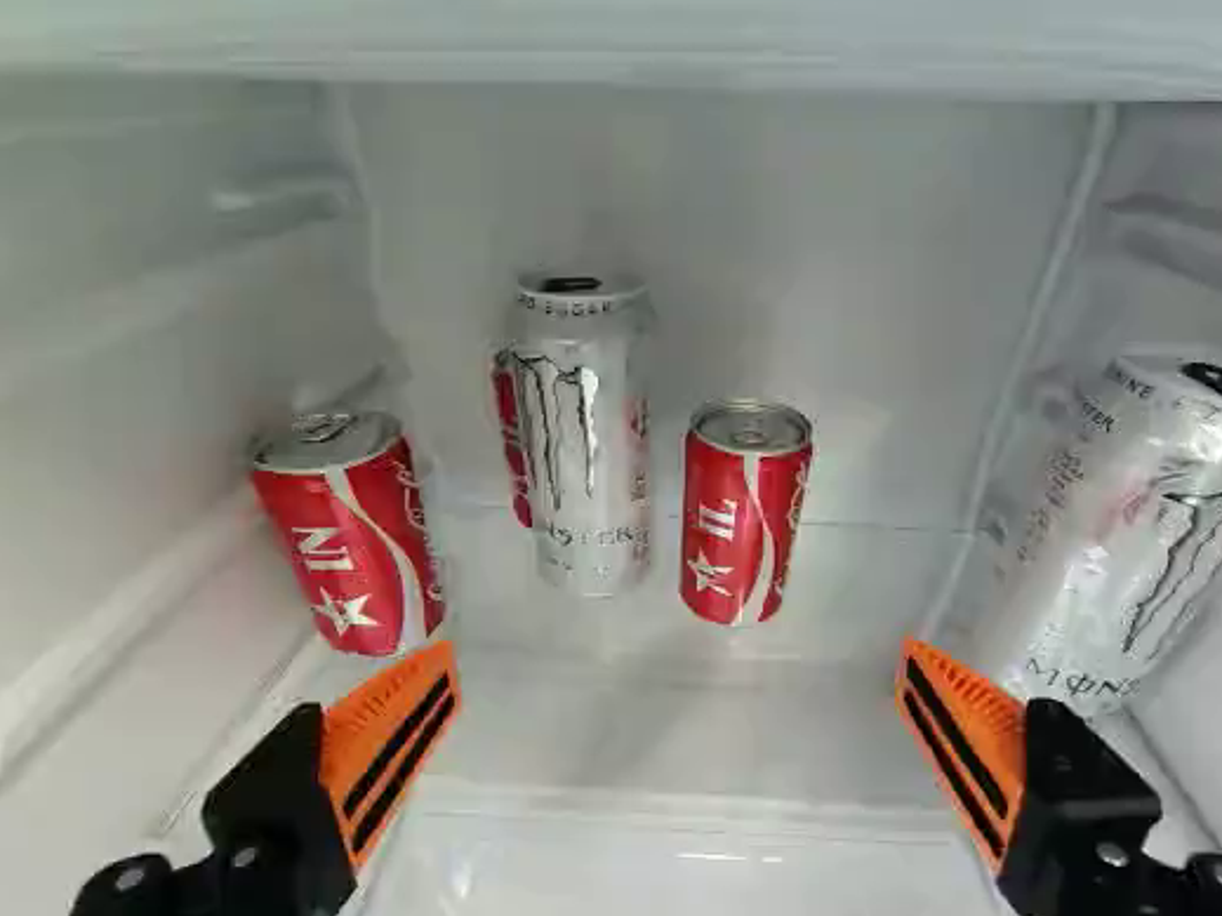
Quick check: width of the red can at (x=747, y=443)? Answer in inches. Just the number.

2.0

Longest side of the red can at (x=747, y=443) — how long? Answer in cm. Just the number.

11.0

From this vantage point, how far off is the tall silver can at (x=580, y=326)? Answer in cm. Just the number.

22.0

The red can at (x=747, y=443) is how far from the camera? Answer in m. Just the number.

0.239

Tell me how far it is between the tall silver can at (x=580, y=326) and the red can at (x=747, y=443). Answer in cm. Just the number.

8.3

